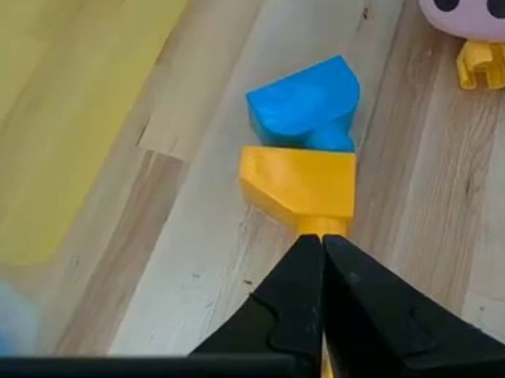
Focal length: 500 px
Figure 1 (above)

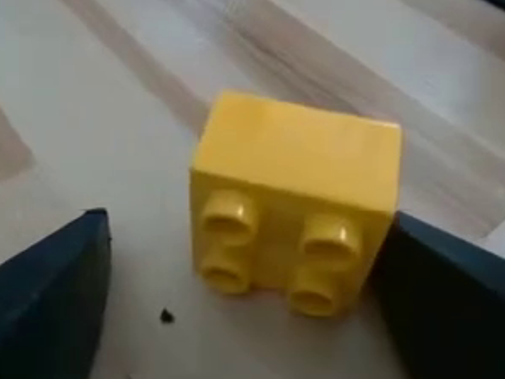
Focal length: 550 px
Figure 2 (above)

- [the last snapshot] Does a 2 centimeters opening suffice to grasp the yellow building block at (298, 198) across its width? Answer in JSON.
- {"result": false}
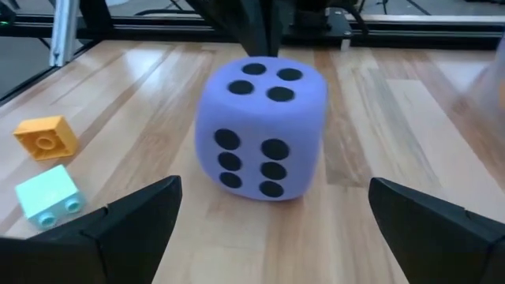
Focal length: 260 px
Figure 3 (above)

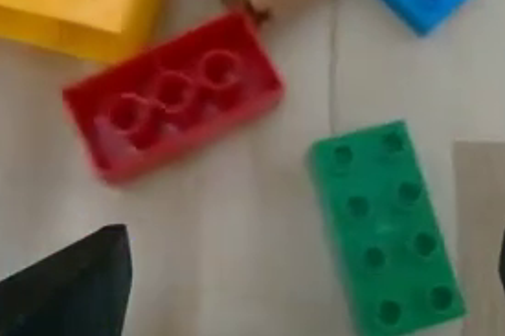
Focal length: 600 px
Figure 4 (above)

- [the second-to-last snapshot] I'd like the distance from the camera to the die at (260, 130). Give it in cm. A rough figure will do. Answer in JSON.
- {"result_cm": 14}
